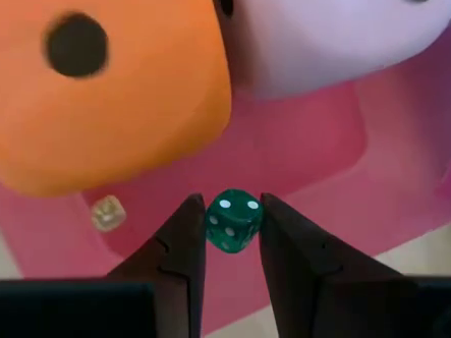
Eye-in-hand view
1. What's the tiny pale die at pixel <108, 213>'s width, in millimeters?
16 mm
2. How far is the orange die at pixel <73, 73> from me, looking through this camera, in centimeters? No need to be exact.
8 cm
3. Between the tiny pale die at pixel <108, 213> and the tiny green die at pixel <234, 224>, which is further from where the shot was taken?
the tiny pale die
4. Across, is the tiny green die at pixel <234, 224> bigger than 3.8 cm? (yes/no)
no
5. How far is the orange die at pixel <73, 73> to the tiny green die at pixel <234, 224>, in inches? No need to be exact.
2 in
